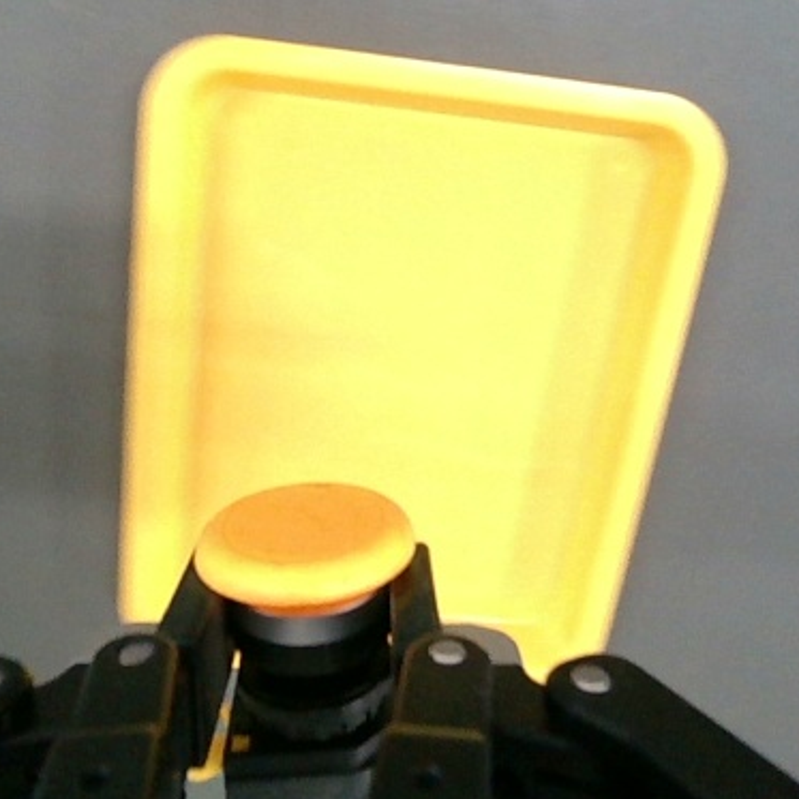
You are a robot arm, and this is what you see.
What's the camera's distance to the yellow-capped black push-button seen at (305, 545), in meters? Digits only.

0.142

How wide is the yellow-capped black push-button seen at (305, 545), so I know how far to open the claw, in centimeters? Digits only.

3.8

